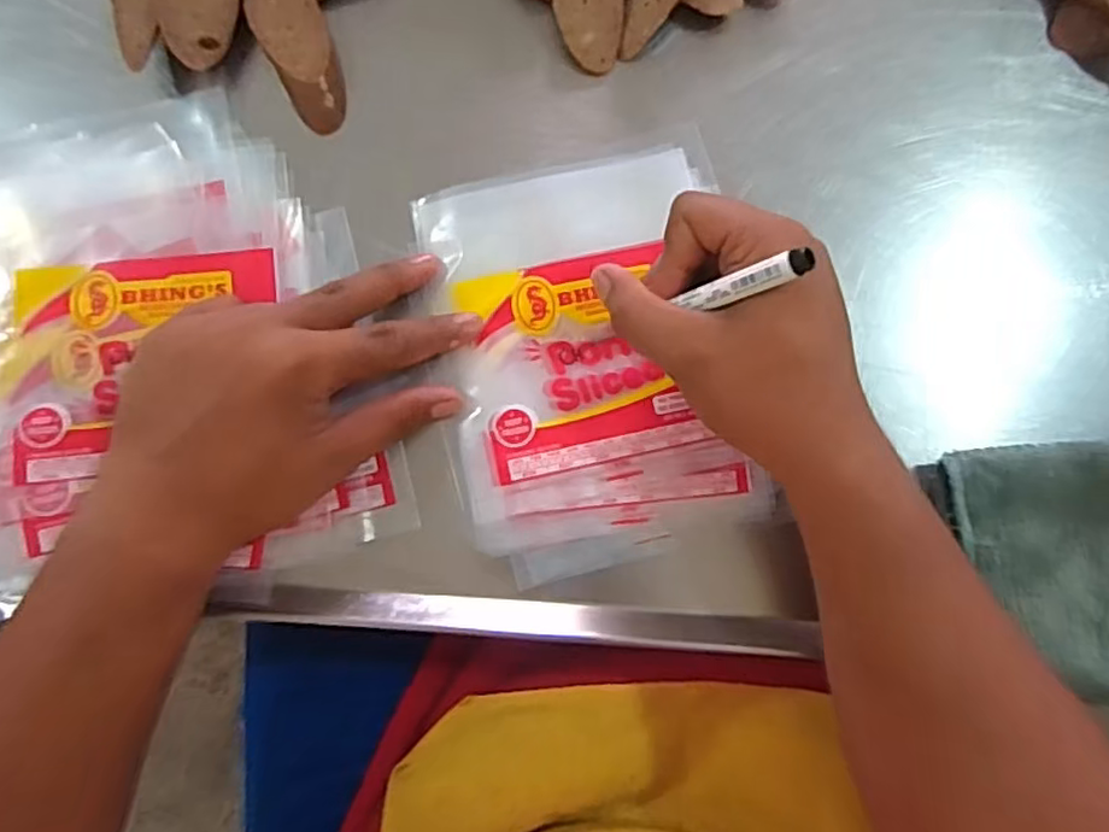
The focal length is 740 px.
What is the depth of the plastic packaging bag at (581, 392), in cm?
39.6
